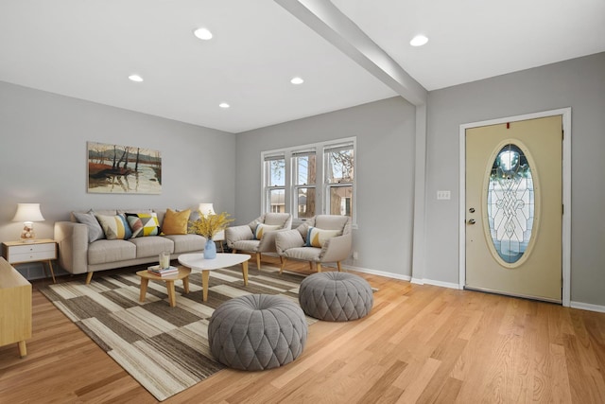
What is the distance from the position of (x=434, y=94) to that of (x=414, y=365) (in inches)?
134

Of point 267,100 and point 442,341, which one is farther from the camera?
point 267,100

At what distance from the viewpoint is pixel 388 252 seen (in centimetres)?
445

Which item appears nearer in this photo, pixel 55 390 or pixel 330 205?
pixel 55 390

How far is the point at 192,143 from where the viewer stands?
5.99 metres

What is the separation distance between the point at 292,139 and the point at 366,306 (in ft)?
12.1

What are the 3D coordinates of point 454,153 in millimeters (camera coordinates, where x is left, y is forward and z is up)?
(-1955, 3896, 621)

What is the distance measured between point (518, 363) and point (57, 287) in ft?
15.8

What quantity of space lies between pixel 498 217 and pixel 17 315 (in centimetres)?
457

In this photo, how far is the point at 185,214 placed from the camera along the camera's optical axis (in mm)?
5191

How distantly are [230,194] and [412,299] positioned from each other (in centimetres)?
451

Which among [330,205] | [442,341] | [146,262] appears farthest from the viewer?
[330,205]

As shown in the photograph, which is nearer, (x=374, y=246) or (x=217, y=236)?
(x=374, y=246)

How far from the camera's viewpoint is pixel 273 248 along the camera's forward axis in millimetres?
4828

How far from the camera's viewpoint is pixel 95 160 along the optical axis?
186 inches

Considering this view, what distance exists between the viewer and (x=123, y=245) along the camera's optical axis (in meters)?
4.15

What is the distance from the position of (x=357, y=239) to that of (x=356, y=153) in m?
1.36

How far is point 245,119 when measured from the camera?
568cm

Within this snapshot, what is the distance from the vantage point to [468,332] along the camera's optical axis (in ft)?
8.41

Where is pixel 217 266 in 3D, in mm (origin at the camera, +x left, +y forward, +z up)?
(920, 3289, -699)

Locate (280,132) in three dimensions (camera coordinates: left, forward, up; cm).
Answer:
(44, 593, 135)

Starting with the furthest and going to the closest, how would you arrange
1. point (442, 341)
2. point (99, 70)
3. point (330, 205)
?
1. point (330, 205)
2. point (99, 70)
3. point (442, 341)

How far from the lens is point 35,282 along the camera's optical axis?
3.99m
